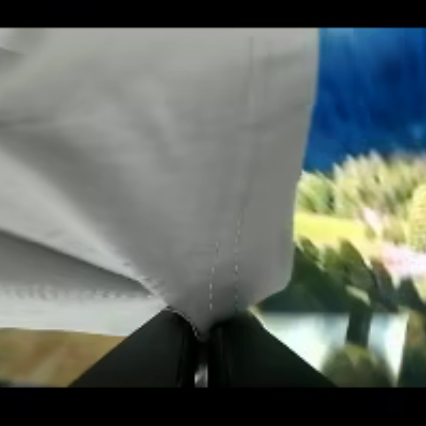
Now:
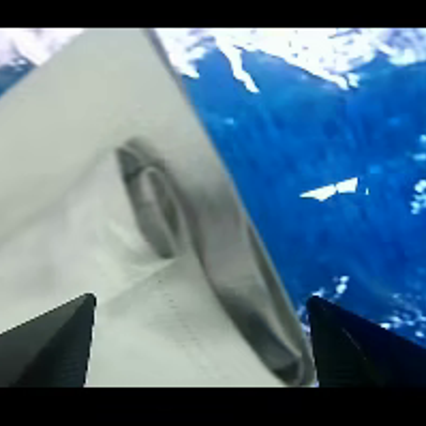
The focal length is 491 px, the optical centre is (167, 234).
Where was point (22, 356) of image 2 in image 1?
on the gripper
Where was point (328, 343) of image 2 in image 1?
on the gripper
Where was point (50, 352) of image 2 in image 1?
on the gripper
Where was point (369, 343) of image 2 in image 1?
on the gripper
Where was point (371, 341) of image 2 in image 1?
on the gripper
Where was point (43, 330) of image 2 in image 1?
on the gripper
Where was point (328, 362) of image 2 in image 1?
on the gripper
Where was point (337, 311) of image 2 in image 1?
on the gripper
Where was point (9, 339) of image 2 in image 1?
on the gripper
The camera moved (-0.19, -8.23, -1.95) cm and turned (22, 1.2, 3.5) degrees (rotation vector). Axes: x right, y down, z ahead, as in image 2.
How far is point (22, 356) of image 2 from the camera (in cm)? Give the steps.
Same point in image 1: it moves with the camera, so can't triangulate
Depth ≈ 11.8 cm
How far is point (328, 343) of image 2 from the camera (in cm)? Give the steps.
Same point in image 1: it moves with the camera, so can't triangulate
Depth ≈ 15.9 cm
